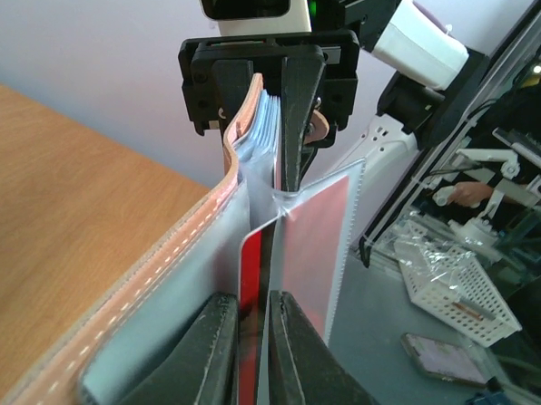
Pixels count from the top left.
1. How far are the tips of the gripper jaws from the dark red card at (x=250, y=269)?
13 mm
